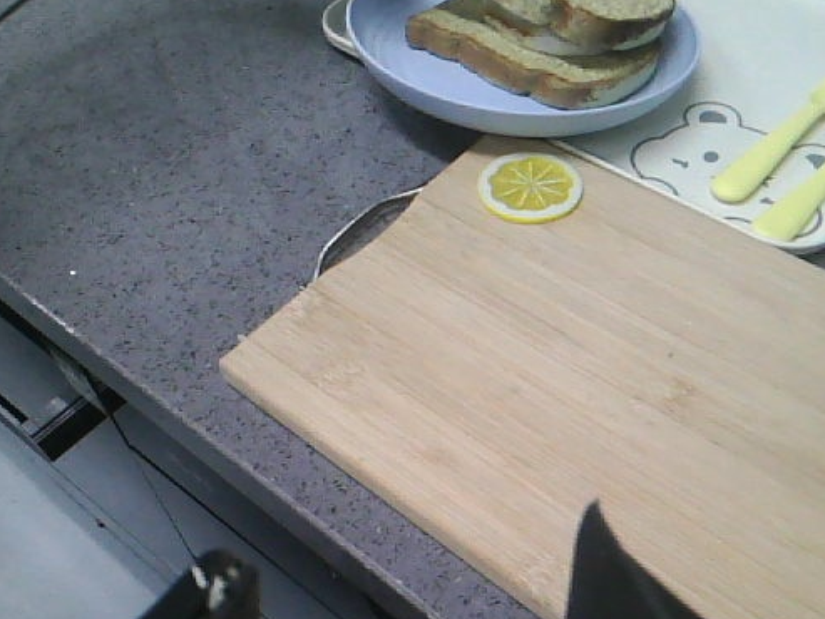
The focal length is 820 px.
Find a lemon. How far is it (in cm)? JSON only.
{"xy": [527, 188], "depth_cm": 46.7}
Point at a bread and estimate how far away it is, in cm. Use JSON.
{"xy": [591, 25], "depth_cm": 47.7}
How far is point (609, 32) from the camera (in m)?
0.482
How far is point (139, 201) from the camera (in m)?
0.500
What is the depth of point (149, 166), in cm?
51.9
